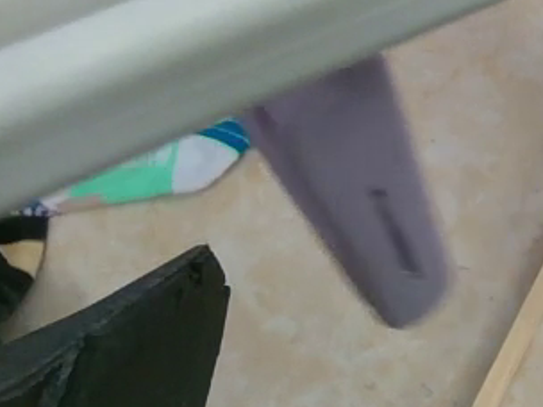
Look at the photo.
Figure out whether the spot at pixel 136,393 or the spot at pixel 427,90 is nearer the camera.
The spot at pixel 136,393
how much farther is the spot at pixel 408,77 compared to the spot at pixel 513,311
Roughly 10.9 cm
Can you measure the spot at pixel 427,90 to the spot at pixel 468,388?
Roughly 24.5 cm
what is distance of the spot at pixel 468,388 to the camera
Roughly 50.3 cm
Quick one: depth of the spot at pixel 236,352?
Roughly 54.9 cm
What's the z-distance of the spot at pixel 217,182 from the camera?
Roughly 61.5 cm
